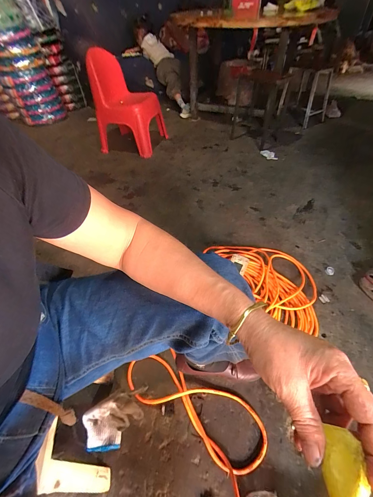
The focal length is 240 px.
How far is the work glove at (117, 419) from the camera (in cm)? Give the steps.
Edges: (82, 416), (143, 416)
Real size: about 15.0 cm
Size in pixels = 143 - 82 = 61 px
Distance from the camera = focal length * real size / size in pixels = 240 * 15.0 / 61 = 59.0 cm
